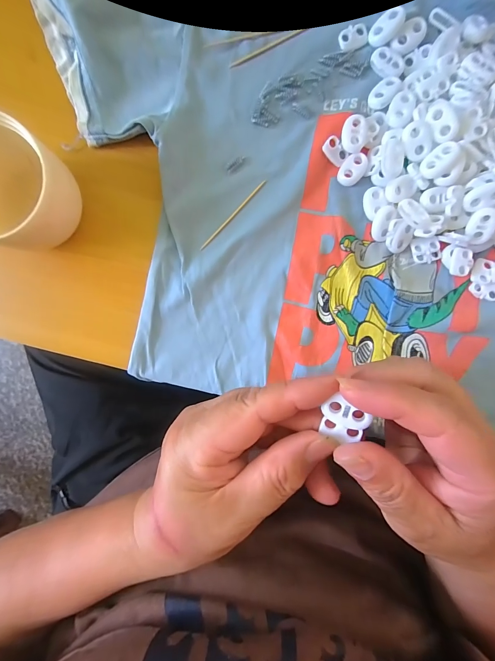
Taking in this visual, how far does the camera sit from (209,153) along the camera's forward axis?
198 mm

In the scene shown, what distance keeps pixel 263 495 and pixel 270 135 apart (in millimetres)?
214

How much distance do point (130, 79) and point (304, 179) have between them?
0.429 feet

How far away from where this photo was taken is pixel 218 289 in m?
0.207

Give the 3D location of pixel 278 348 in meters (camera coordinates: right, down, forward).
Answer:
(0.022, 0.012, 0.208)

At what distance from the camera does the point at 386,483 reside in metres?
0.128

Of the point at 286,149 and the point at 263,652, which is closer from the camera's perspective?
the point at 263,652

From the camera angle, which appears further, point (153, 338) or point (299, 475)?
point (153, 338)

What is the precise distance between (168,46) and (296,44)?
8.3 cm

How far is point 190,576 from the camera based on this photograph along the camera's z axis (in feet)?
0.607

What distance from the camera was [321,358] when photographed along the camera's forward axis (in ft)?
0.686

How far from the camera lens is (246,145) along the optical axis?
0.200m

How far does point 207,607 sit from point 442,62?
353mm

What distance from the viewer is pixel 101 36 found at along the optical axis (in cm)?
18.5

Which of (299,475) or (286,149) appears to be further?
(286,149)

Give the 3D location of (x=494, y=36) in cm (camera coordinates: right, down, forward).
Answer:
(15.8, -18.8, 19.2)

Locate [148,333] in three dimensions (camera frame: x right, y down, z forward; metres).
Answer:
(-0.068, 0.002, 0.206)

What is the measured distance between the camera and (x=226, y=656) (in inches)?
5.39

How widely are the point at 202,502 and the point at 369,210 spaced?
198mm

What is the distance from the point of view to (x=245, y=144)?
200 mm

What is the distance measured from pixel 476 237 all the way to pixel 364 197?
7.6 centimetres
